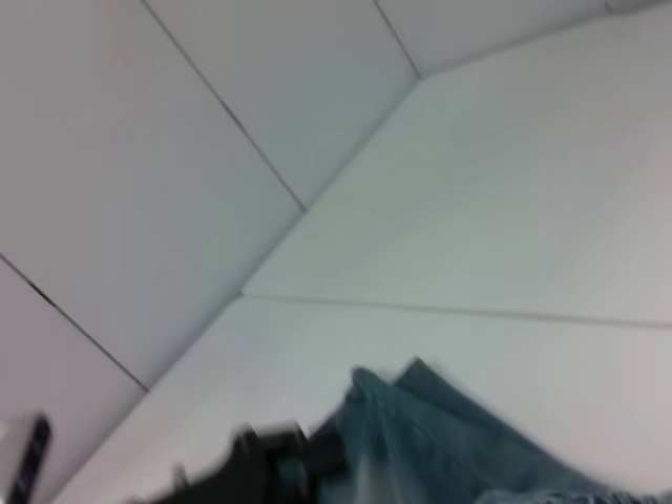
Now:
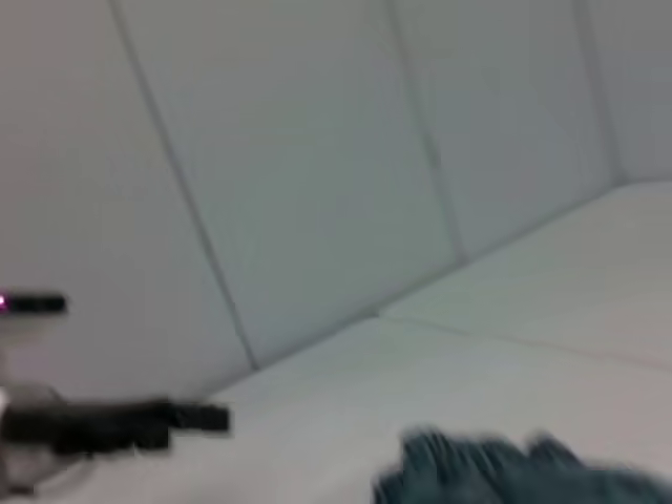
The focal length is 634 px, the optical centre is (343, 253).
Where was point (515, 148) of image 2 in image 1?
[315, 89]
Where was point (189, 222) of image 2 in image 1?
[14, 288]
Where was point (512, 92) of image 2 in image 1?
[295, 35]
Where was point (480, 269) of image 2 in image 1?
[319, 219]
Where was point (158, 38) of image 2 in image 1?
out of view
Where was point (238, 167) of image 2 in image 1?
[43, 215]
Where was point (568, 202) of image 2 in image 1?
[380, 120]
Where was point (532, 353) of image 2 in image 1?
[373, 320]
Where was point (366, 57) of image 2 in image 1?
[134, 52]
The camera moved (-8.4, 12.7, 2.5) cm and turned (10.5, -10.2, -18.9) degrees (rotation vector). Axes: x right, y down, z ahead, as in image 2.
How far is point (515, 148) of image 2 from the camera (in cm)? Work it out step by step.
Match in image 1: (315, 89)
Lens distortion: small
Corrected for the turn = (315, 89) rotated by (-10.5, 10.2, 18.9) degrees = (461, 224)
Disparity in y = 224 − 148 = 76 px
Pixels from centre = 224 − 253 = -29 px
Depth = (focal length × move down − pixels from centre × move ahead) ÷ disparity = (634 × 12.7 − (-29) × 2.5) ÷ 76 = (8051.8 − (-72.5)) ÷ 76 = 8124.3 ÷ 76 = 106.9 cm
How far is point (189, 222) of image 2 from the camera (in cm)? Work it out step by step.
Match in image 1: (14, 288)
Lens distortion: small
Corrected for the turn = (14, 288) rotated by (-10.5, 10.2, 18.9) degrees = (130, 313)
Disparity in y = 313 − 222 = 91 px
Pixels from centre = 313 − 253 = 60 px
Depth = (focal length × move down − pixels from centre × move ahead) ÷ disparity = (634 × 12.7 − 60 × 2.5) ÷ 91 = (8051.8 − 150) ÷ 91 = 7901.8 ÷ 91 = 86.8 cm
